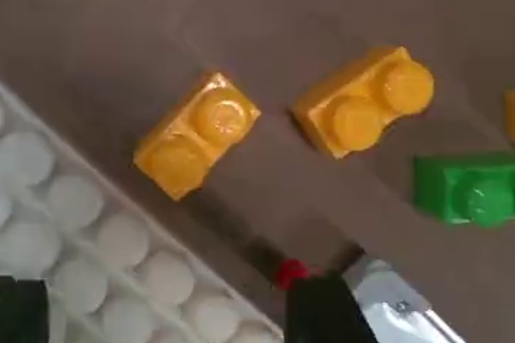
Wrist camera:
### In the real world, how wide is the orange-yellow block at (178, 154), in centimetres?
3.4

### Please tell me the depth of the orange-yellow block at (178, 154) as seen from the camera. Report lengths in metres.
0.262

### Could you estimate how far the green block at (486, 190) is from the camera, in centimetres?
28.7

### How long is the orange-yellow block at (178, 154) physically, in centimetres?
5.9

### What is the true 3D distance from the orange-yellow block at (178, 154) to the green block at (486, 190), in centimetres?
16.1

